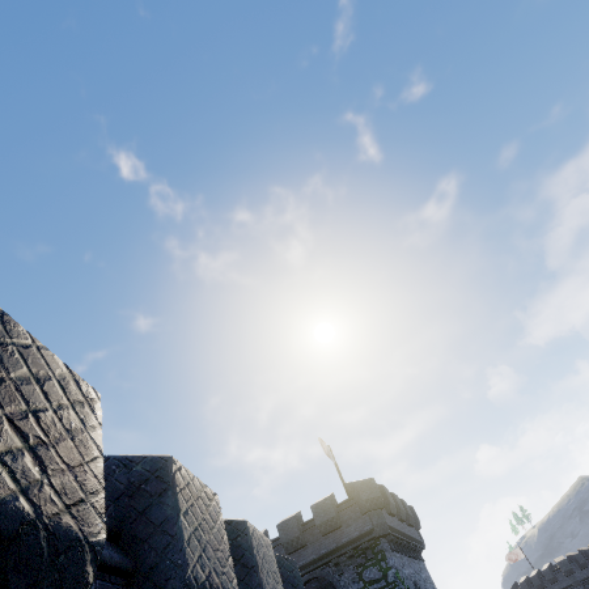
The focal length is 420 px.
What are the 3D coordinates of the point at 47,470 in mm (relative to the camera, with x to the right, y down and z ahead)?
(-1355, 989, 2282)

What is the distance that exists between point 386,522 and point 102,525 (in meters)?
24.5

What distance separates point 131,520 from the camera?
376 cm

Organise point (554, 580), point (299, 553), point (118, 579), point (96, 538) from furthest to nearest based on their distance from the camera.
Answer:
point (554, 580)
point (299, 553)
point (118, 579)
point (96, 538)

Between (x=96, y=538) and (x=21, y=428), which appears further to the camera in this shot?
(x=96, y=538)

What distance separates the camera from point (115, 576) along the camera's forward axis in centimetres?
328

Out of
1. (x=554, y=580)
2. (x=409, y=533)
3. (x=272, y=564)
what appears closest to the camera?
(x=272, y=564)

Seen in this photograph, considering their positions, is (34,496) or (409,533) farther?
(409,533)

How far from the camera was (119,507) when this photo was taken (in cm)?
387

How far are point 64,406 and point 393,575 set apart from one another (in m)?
24.6

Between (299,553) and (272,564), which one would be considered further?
(299,553)

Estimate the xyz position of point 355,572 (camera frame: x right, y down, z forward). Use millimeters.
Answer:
(3478, 15868, 22087)

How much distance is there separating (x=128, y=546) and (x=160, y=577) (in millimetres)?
443

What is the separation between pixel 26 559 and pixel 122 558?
169 cm

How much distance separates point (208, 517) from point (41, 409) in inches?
105

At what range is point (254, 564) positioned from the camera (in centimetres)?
544

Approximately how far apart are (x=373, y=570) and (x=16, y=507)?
2519cm

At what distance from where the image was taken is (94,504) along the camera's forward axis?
2547 millimetres

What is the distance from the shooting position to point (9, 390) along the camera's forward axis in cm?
229

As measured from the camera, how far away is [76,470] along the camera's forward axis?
99.6 inches

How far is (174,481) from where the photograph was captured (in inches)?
156

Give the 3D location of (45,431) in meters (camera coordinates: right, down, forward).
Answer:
(-1.44, 0.81, 2.42)

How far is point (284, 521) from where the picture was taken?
24635 mm
